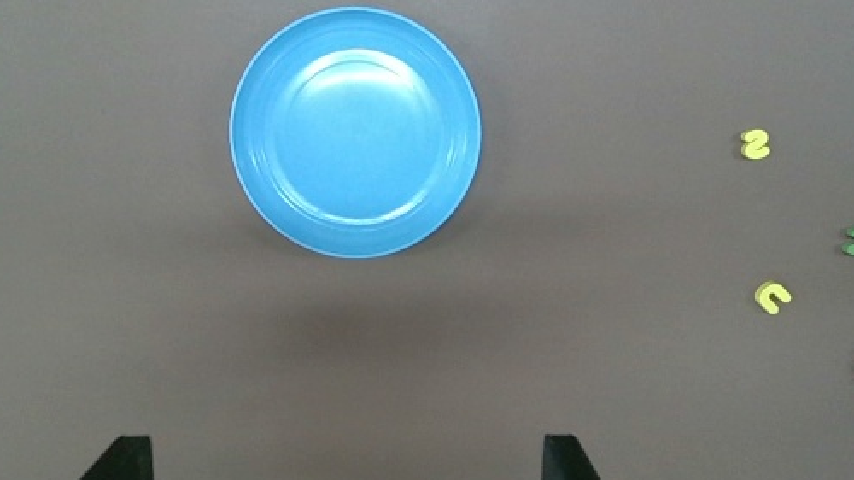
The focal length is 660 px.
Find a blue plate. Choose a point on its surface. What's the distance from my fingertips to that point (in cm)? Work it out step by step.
Where the fingertips would meet: at (349, 449), depth ≈ 16.4 cm
Blue plate: at (354, 115), depth ≈ 53.4 cm
Forward = object depth − fingertip depth = 53.4 − 16.4 = 37.0 cm
Right of the fingertips ≈ -1.9 cm
Down from the fingertips ≈ -12.9 cm
Total distance = √(forward² + right² + down²) = √(37.0² + (-1.9)² + (-12.9)²) = 39.2 cm
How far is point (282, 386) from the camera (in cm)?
57.8
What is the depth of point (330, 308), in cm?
56.7
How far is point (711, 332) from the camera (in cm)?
57.3
